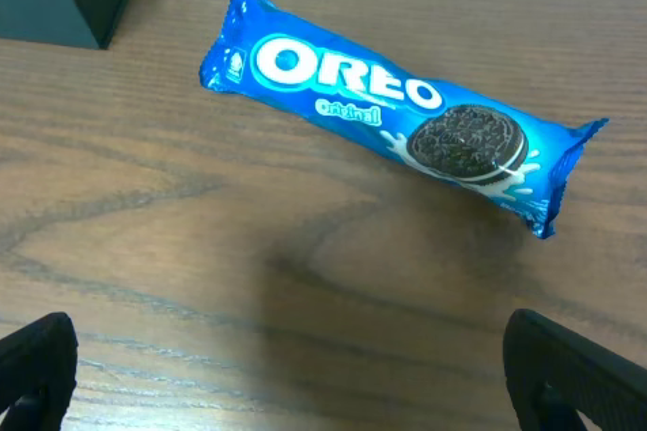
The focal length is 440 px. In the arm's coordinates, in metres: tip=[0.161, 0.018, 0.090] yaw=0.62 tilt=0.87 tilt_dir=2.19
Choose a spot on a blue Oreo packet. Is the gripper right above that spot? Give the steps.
Blue Oreo packet: at (388, 104)
Spot straight below the gripper: (284, 369)
Offset right in the image ≈ 0.046 m
Offset up in the image ≈ 0.105 m
Image right, in the arm's axes = (cos(yaw), sin(yaw)) = (cos(0.62), sin(0.62)) = (0.814, 0.581)
Image up, in the arm's axes = (-sin(yaw), cos(yaw)) = (-0.581, 0.814)
Move = offset right * image right + offset up * image up = 0.046 * (0.814, 0.581) + 0.105 * (-0.581, 0.814) = (-0.024, 0.112) m
Target = tip + move = (0.161, 0.018) + (-0.024, 0.112) = (0.137, 0.130) m
Distance to move = sqrt((-0.024)^2 + 0.112^2) = 0.115 m
Lined up (within 0.02 m)? 0.115 >= 0.02, so no
